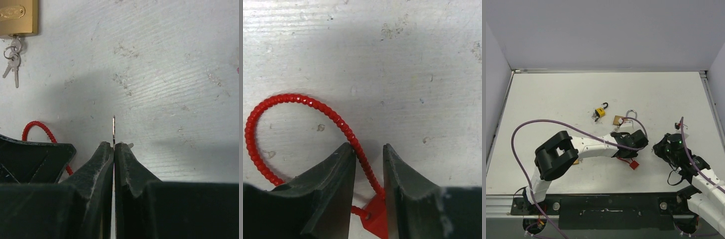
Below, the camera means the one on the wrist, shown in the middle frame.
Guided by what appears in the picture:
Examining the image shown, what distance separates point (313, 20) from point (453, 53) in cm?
9.2

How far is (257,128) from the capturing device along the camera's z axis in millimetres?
137

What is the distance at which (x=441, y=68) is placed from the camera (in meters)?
0.14

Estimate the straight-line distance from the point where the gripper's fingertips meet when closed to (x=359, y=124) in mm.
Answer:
16

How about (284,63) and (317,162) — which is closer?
(284,63)

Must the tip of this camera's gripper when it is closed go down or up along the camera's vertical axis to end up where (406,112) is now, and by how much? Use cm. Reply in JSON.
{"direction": "up", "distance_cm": 2.4}

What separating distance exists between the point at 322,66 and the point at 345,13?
33mm

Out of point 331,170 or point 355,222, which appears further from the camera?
point 355,222

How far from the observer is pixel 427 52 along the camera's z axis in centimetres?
13.9

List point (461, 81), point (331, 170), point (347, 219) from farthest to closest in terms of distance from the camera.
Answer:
point (461, 81), point (347, 219), point (331, 170)

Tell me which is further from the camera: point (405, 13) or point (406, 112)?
point (406, 112)

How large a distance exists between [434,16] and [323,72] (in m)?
0.08

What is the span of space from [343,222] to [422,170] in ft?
0.28

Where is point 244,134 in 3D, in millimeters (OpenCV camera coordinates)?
(-73, 9, 137)

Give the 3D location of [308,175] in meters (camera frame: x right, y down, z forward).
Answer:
(-0.022, 0.023, 0.089)

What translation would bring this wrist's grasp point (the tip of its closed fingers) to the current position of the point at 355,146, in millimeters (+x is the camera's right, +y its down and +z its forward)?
(-8, -1, -3)

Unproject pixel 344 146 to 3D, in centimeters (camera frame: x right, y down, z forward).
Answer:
(-1.1, 1.7, 13.3)

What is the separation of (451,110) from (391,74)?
5.4cm

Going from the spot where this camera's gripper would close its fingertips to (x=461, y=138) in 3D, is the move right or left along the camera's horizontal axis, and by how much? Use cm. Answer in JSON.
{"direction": "right", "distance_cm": 7.5}

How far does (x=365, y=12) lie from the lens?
0.411 feet

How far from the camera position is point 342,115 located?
14.3 centimetres

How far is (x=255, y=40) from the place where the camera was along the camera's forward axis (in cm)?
12.1

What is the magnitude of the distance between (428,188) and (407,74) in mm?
88

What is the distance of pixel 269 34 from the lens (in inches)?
4.78

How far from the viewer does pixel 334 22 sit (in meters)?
0.12

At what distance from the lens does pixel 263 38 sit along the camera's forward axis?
12.1cm

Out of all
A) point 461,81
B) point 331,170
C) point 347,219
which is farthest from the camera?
point 461,81
